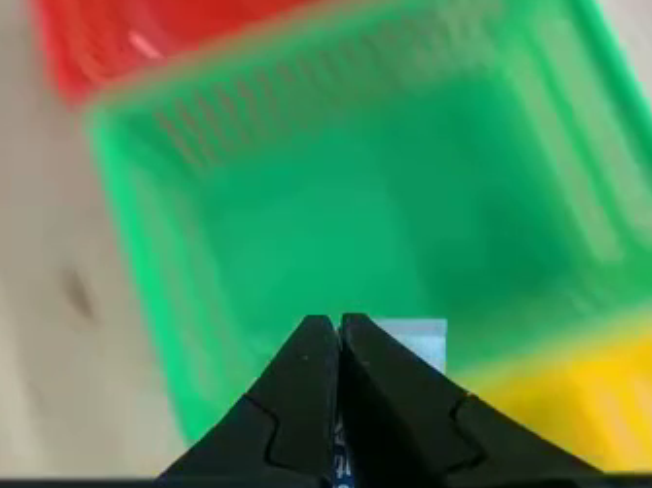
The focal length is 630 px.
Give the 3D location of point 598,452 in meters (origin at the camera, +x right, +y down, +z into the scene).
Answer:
(0.090, 0.069, 0.216)

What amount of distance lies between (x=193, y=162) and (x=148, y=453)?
110 millimetres

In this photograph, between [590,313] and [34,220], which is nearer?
[590,313]

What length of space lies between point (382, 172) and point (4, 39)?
169 millimetres

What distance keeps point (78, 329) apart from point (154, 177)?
0.244ft

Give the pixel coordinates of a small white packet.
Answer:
(425, 339)

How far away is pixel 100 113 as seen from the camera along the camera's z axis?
0.627 feet

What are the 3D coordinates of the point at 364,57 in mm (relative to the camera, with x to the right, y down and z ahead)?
(12, -61, 210)

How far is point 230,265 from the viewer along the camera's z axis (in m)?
0.24

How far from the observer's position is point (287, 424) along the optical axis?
0.221 ft

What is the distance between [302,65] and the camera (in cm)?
20.2

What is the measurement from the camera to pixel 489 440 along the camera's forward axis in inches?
2.57

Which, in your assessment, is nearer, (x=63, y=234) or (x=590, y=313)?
(x=590, y=313)

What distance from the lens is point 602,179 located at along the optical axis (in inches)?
8.02

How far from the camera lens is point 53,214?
0.25 m

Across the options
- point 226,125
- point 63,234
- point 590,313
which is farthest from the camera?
point 63,234

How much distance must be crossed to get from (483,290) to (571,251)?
0.107ft

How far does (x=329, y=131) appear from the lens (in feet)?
0.79
